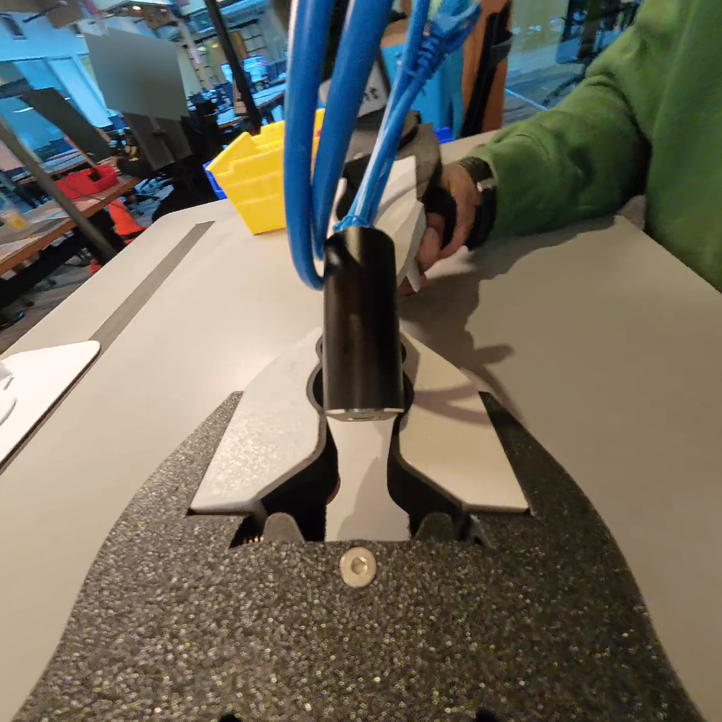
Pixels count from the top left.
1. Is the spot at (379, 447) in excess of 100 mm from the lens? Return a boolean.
True
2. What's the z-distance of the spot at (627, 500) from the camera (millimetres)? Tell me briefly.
The spot at (627, 500) appears at a camera distance of 146 mm.
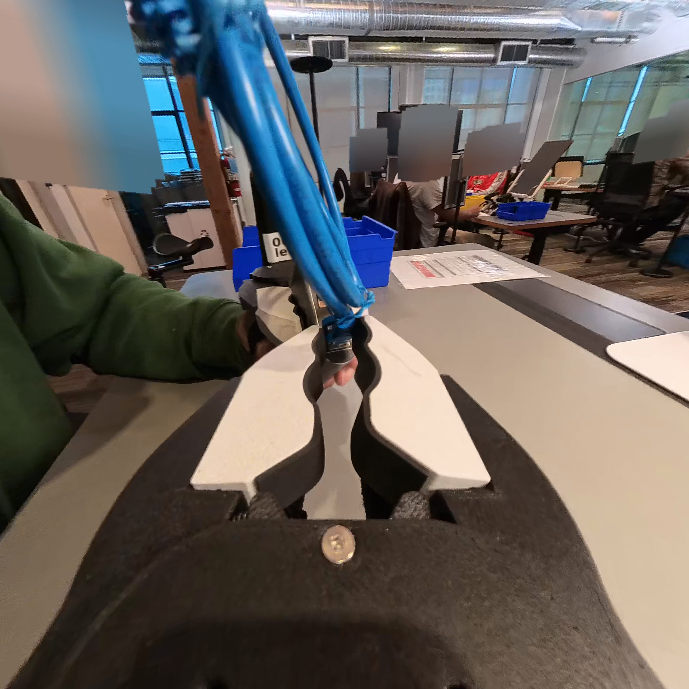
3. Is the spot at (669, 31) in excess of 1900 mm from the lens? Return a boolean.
True
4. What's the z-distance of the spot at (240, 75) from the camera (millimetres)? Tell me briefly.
The spot at (240, 75) appears at a camera distance of 62 mm.
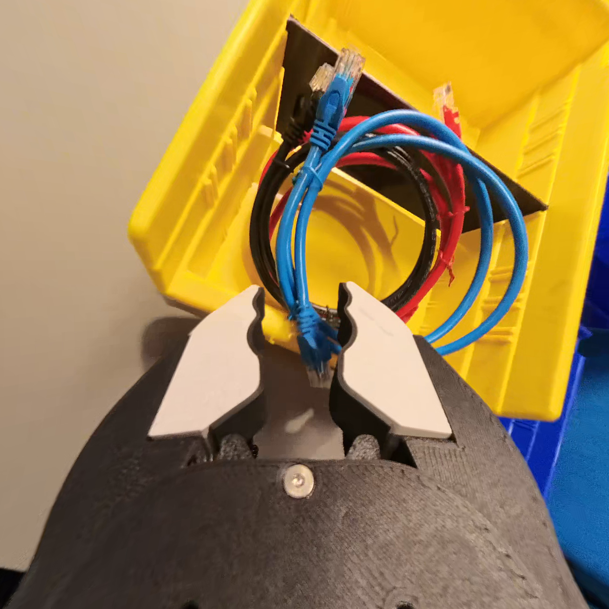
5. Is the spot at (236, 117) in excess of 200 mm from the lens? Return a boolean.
False
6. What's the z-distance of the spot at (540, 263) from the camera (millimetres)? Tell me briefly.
The spot at (540, 263) appears at a camera distance of 165 mm.
